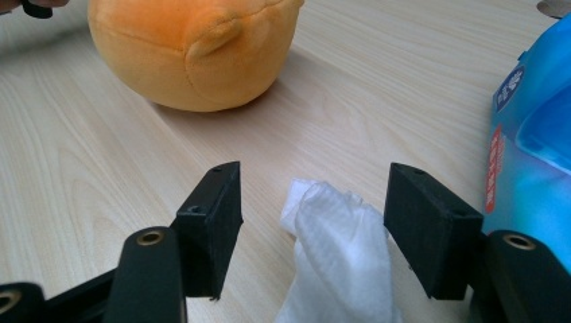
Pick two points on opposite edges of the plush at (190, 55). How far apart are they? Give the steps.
Physical size ≈ 12.1 cm
Edge pixels: (101, 55), (286, 55)
Size in the image = 286 − 101 = 185 px
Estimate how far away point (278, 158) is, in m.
0.20
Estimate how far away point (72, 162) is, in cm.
21.4
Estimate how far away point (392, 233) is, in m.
0.10
